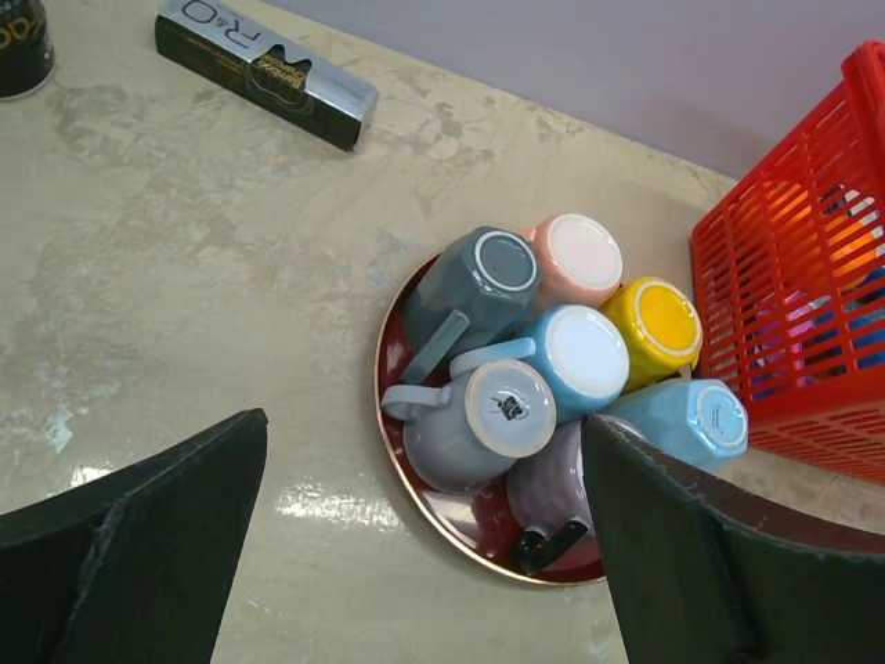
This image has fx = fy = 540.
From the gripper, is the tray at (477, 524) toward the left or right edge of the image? right
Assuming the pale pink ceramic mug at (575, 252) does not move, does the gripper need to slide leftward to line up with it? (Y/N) N
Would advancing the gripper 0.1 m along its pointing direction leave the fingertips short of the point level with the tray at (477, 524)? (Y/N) N
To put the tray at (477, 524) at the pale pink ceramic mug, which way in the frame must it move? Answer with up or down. up
